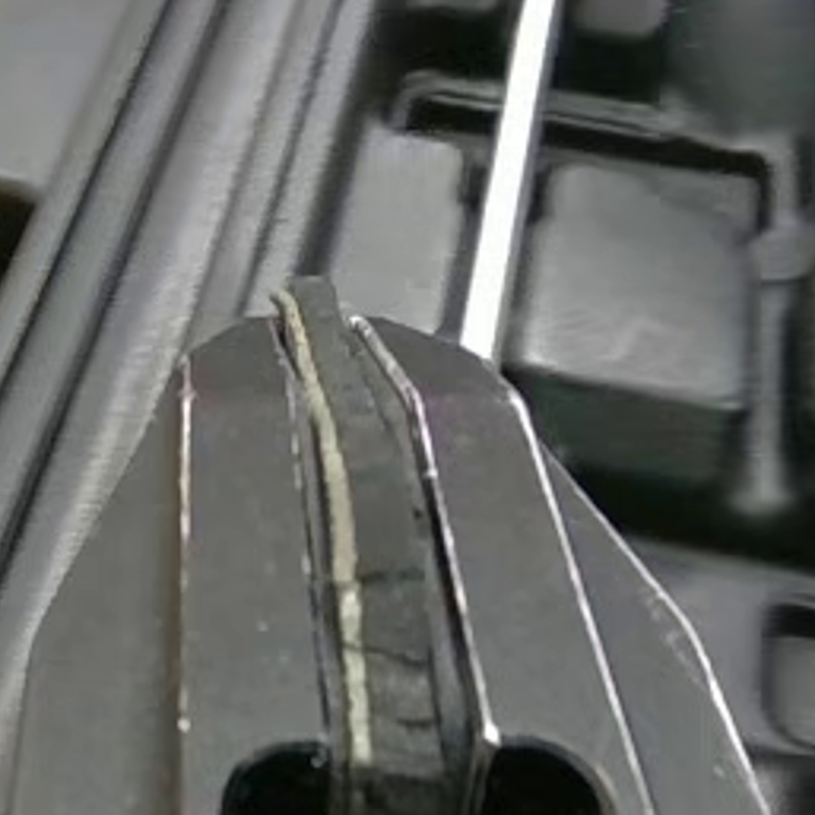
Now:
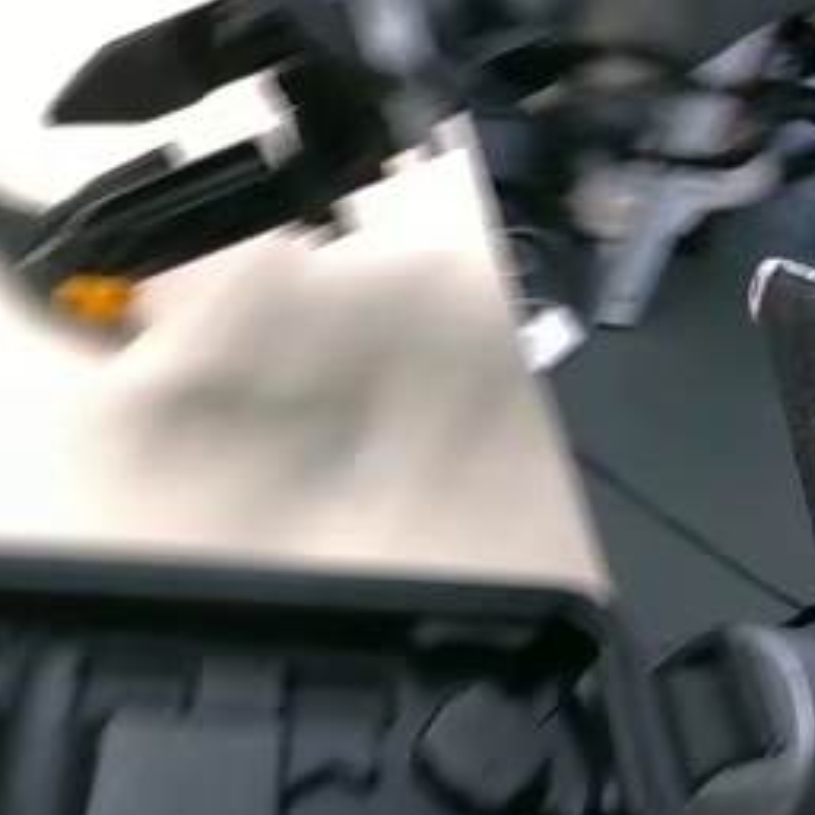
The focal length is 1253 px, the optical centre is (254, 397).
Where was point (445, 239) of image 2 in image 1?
out of view
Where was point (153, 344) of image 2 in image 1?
out of view
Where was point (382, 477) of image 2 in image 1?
out of view
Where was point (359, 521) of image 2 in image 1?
out of view
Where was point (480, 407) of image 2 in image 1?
out of view
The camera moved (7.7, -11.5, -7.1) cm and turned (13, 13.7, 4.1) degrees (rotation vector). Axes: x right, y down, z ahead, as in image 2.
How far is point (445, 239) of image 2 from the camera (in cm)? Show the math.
Same point in image 1: out of view, so can't triangulate
Depth ≈ 44.0 cm
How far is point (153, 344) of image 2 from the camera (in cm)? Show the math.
Same point in image 1: out of view, so can't triangulate
Depth ≈ 37.4 cm
